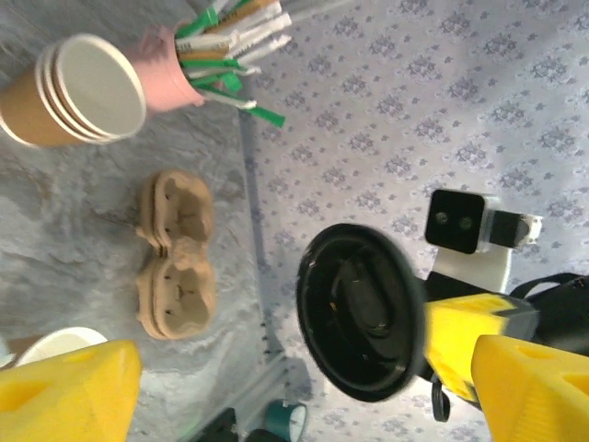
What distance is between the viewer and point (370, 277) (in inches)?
7.68

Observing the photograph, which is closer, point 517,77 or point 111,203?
point 111,203

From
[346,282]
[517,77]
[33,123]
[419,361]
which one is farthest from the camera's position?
[517,77]

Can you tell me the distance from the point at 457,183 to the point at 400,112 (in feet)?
0.560

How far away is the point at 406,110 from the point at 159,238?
501mm

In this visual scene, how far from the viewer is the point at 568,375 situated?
0.224 feet

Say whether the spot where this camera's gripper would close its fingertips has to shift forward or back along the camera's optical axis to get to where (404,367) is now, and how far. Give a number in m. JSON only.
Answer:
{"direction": "forward", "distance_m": 0.076}

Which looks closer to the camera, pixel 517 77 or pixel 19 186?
pixel 19 186

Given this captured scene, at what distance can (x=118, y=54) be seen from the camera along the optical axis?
0.335 meters

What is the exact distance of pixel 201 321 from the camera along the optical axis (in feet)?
1.579

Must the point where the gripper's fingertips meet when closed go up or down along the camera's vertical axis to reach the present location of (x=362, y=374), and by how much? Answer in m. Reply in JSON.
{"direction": "down", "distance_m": 0.045}

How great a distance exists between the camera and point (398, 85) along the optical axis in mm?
684

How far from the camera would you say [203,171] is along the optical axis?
2.019 feet

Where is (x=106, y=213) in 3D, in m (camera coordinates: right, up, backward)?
(-0.235, 0.010, -0.437)

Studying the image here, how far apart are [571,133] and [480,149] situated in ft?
0.436

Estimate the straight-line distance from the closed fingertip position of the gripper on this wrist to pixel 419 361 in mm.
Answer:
90

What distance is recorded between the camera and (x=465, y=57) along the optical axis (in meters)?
0.634

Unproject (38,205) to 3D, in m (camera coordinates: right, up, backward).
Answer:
(-0.267, 0.016, -0.366)

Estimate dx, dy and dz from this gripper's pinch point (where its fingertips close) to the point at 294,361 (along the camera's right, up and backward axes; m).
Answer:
(-0.013, -0.279, -0.717)

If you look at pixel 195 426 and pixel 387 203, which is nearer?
pixel 195 426

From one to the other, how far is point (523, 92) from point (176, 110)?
0.575m

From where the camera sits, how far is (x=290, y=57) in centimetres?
76.9

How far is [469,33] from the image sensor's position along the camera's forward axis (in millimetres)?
629

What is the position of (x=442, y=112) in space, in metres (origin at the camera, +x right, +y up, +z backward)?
(0.261, 0.198, -0.656)

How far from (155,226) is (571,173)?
0.640 m

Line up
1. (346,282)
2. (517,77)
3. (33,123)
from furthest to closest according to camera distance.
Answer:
(517,77) > (33,123) > (346,282)

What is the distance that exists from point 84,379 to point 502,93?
717mm
